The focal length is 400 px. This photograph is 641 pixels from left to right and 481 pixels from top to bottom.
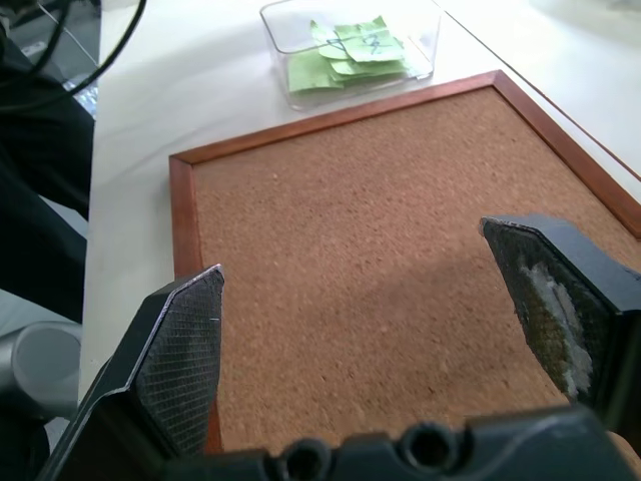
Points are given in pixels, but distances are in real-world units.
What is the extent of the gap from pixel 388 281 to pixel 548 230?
161mm

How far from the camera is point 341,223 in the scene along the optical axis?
26.5cm

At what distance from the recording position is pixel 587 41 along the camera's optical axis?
398 millimetres

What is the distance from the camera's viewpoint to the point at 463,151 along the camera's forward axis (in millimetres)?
294

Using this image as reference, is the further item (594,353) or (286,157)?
(286,157)

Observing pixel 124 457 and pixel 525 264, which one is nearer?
pixel 124 457

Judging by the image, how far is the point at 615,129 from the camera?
316 mm

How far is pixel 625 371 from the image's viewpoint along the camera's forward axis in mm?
62

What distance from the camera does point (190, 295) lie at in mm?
84

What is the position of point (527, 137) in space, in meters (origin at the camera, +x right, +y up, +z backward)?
(0.159, 0.077, -0.297)

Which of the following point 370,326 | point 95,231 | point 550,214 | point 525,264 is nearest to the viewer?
point 525,264

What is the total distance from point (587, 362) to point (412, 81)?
13.74 inches

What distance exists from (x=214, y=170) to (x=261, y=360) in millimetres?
163

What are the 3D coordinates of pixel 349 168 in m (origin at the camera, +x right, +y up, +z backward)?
(0.024, 0.053, -0.296)

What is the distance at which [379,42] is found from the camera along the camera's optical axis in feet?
1.27

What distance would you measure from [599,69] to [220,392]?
16.89 inches

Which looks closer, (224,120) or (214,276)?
(214,276)

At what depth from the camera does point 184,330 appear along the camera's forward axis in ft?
0.26

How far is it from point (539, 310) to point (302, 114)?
31.4 cm

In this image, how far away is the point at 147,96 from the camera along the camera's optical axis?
1.323ft

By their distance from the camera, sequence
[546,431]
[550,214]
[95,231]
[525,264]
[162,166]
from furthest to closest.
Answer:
[162,166], [95,231], [550,214], [525,264], [546,431]

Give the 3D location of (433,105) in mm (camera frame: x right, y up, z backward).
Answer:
(98, 113, -332)

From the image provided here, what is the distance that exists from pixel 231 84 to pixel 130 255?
0.698 feet
